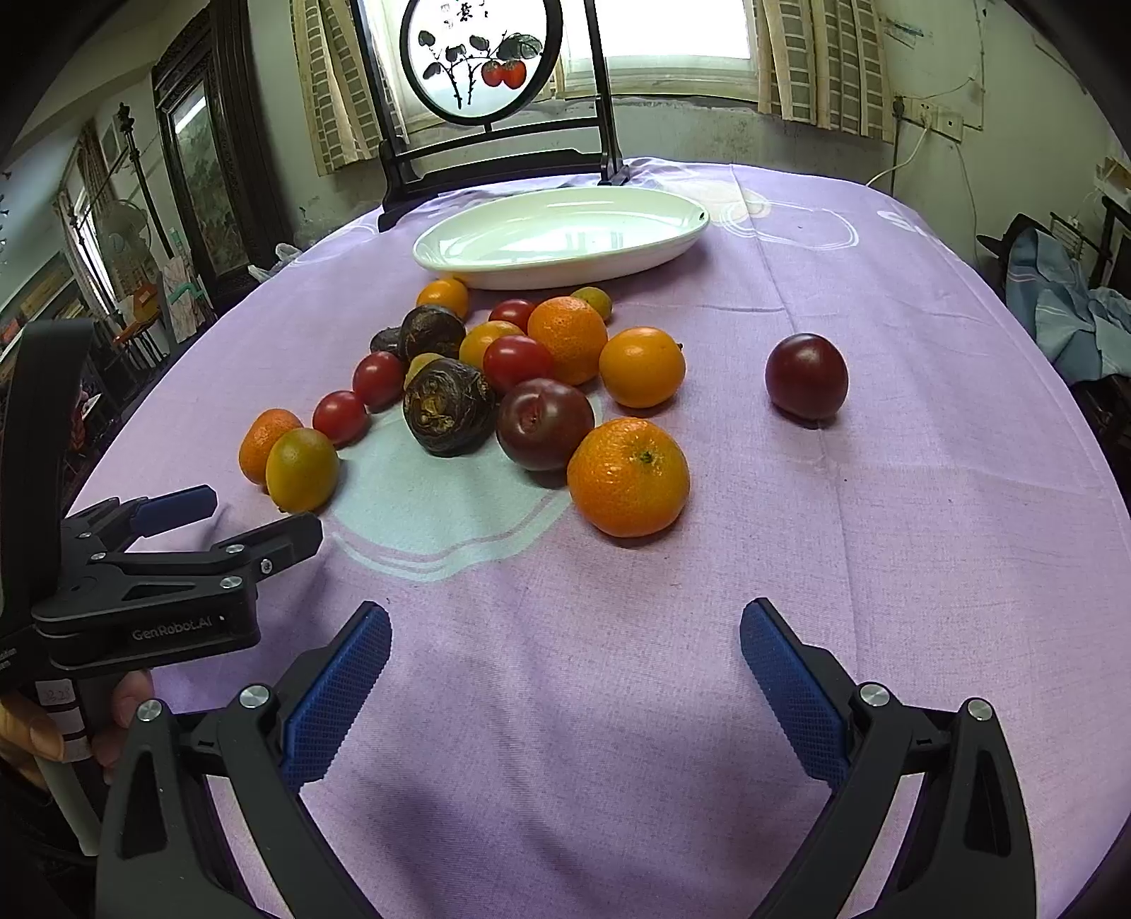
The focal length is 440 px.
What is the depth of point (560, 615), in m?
0.141
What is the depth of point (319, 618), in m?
0.149
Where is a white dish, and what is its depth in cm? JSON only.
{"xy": [558, 240], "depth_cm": 35.2}
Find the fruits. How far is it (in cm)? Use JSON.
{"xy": [494, 382], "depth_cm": 18.6}
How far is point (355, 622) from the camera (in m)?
0.094
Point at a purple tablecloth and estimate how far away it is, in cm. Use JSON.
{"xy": [884, 565], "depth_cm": 13.0}
